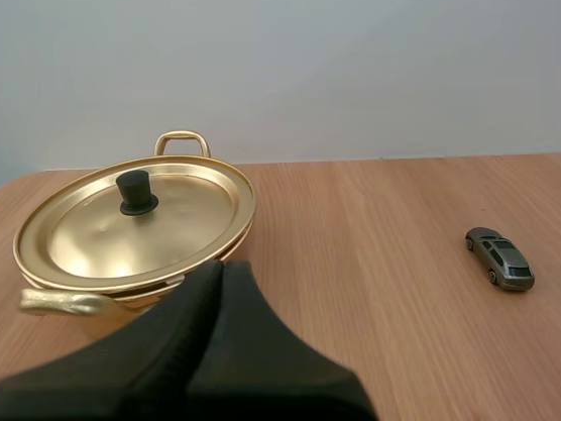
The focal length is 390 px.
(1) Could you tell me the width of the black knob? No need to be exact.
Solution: 0.02 metres
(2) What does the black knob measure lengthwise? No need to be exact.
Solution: 0.03 metres
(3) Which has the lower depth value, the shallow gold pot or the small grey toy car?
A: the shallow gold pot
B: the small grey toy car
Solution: A
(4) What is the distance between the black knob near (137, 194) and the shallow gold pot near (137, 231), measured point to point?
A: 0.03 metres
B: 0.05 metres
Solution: A
